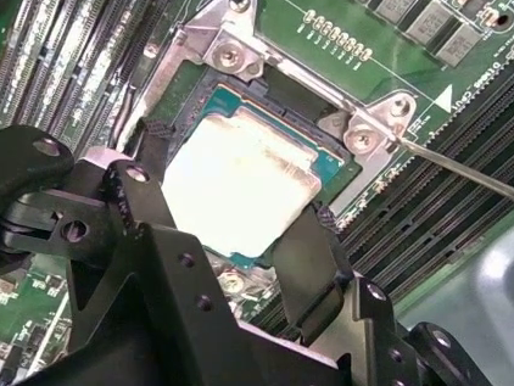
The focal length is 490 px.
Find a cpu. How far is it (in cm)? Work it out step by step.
Pixel: (238, 183)
Edges: (185, 141), (298, 212)
Apparent span = sqrt((298 - 185)^2 + (212 - 141)^2) = 133 px
Real span: about 4.2 cm
Depth = focal length * real span / apparent span = 490 * 4.2 / 133 = 15.5 cm
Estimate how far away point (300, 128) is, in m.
0.142
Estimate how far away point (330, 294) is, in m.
0.120
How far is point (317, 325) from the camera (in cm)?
11.8
